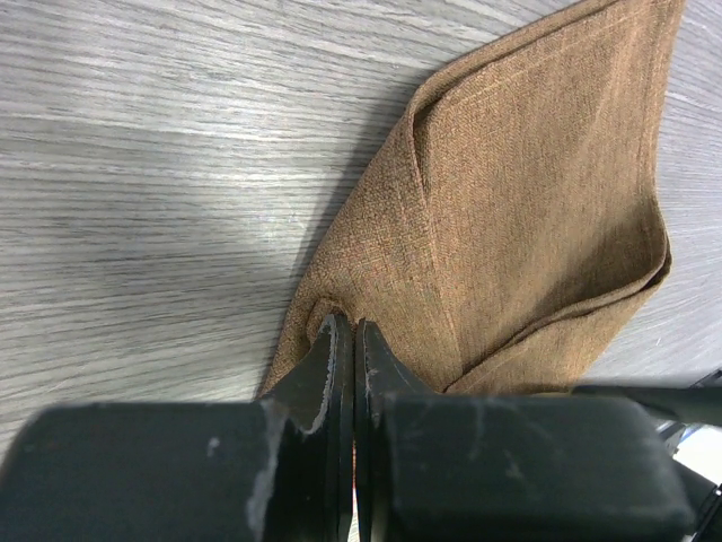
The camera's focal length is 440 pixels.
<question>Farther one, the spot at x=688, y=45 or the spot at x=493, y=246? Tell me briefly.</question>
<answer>The spot at x=688, y=45.</answer>
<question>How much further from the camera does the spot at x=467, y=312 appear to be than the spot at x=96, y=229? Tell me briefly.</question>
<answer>Looks like 9.9 cm.</answer>
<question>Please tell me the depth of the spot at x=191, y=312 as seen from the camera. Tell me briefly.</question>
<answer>12.6 cm, roughly.</answer>
